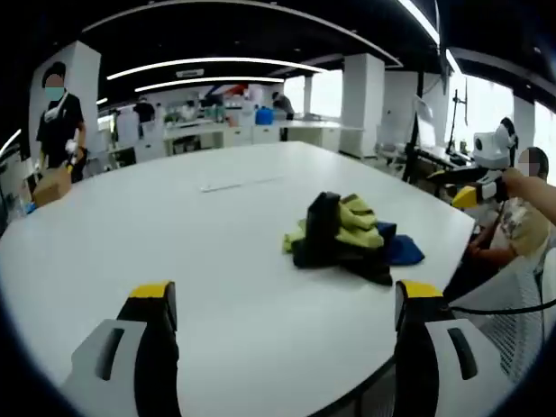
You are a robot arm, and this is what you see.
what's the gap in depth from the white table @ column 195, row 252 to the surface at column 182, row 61 Something like 2986 mm.
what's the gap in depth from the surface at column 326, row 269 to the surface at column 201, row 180 Something like 339 mm.
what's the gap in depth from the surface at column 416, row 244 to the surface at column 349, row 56 Something like 3013 mm.
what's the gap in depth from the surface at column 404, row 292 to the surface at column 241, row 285 Something like 186 mm.
